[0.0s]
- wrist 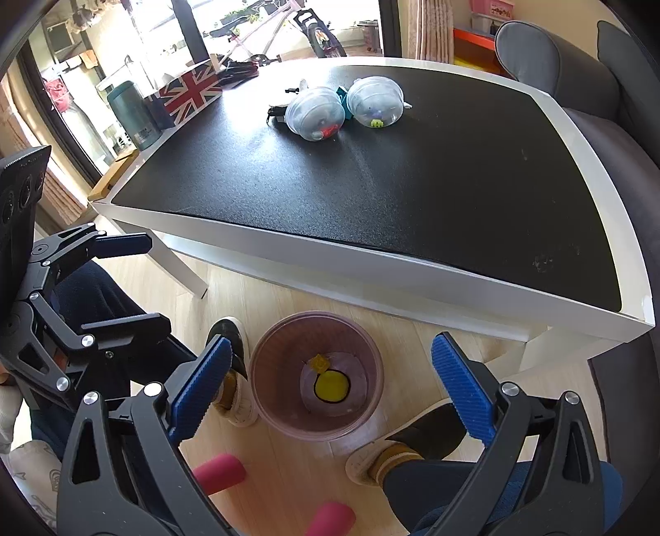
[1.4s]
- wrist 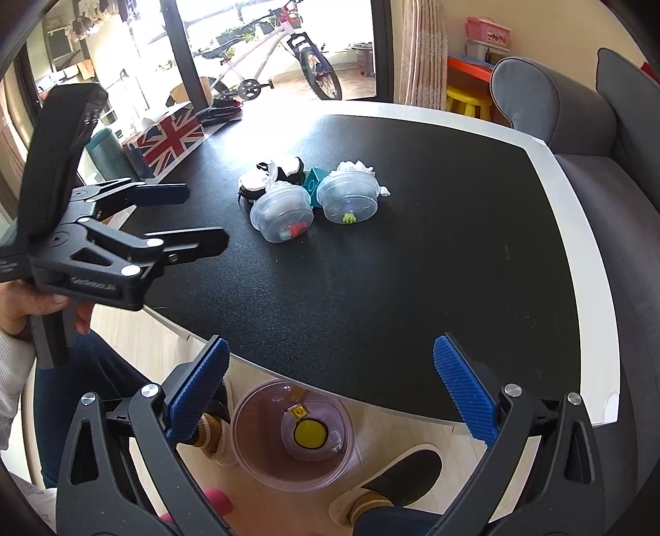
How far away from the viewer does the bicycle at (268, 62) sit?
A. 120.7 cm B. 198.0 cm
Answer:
A
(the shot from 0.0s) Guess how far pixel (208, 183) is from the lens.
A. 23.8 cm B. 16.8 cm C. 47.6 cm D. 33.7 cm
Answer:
A
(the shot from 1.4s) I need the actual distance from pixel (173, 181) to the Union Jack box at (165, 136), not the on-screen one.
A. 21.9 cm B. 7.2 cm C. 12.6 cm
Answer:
C
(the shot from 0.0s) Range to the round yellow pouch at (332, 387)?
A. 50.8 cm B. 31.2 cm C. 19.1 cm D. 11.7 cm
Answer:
A
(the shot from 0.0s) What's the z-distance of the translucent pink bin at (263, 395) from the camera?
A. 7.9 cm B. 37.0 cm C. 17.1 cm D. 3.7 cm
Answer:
B
